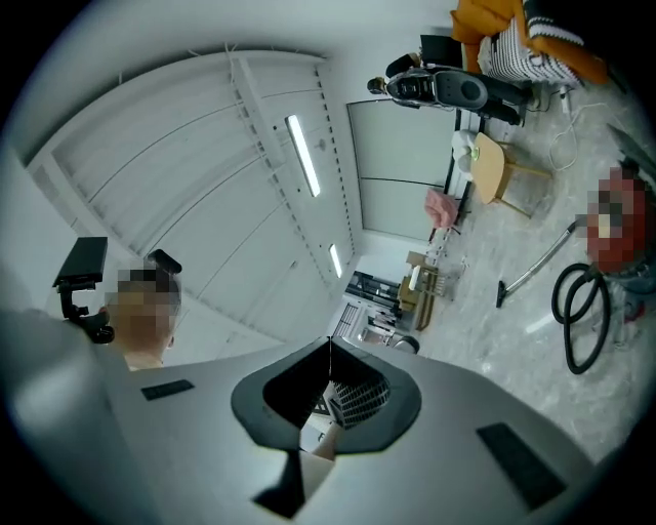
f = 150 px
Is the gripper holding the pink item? No, the pink item is away from the gripper, across the room.
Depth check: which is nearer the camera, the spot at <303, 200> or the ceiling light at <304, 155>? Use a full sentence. Of the spot at <303, 200> and the ceiling light at <304, 155>, the shallower in depth is the ceiling light at <304, 155>.
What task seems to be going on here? Unclear, the gripper isn't visibly handling anything.
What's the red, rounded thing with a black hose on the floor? It looks like a canister vacuum cleaner.
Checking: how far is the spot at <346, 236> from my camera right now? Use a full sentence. From where the picture was taken, the spot at <346, 236> is about 4.95 metres away.
